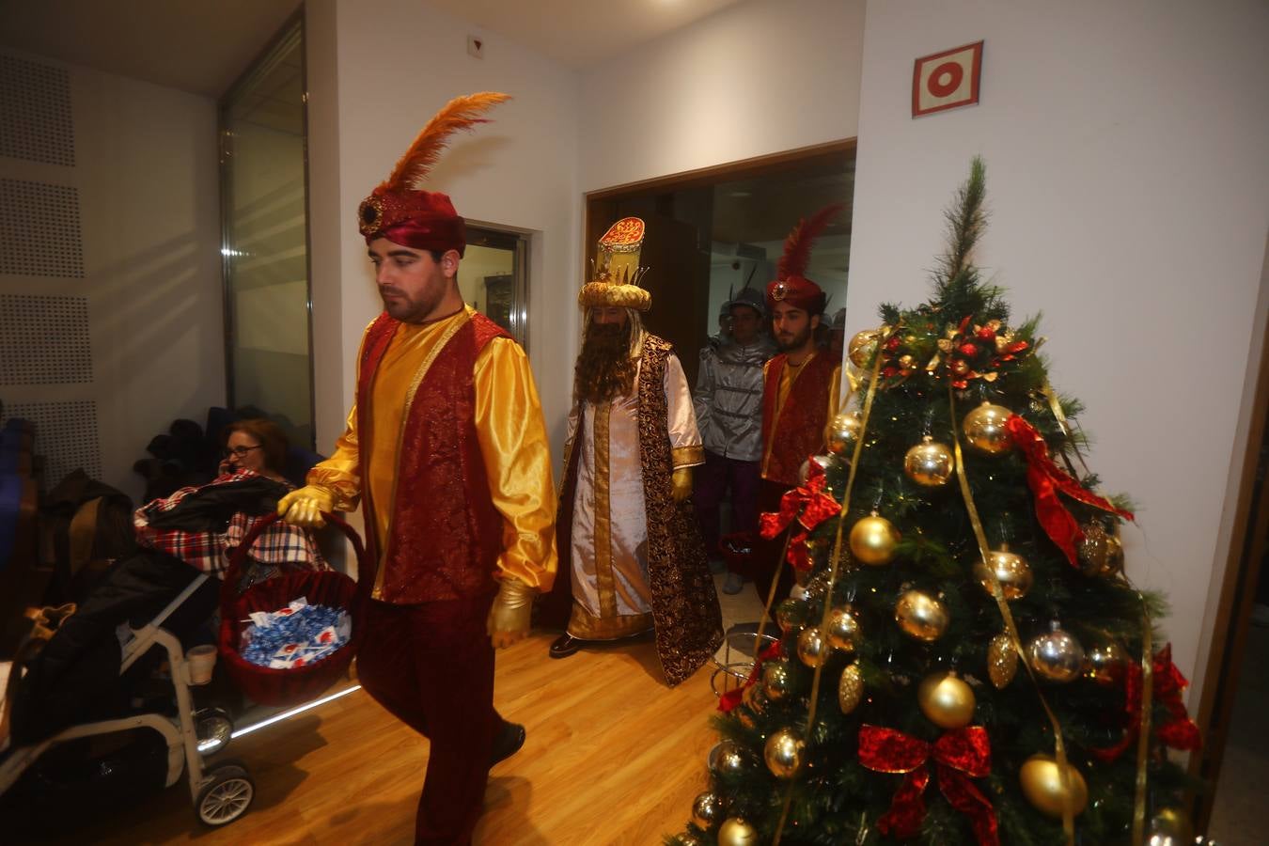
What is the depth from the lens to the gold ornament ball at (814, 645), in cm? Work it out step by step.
Edges: (812, 627), (812, 668)
Actual size across the view: about 7.9 cm
Size in the image = 668 - 627 = 41 px
Focal length: about 590 px
Depth = focal length * actual size / size in the image = 590 * 7.9 / 41 = 113.7 cm
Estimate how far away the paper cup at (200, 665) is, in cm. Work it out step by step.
Edges: (201, 644), (201, 686)
Actual size across the view: about 12.5 cm
Size in the image = 686 - 644 = 42 px
Depth = focal length * actual size / size in the image = 590 * 12.5 / 42 = 175.6 cm
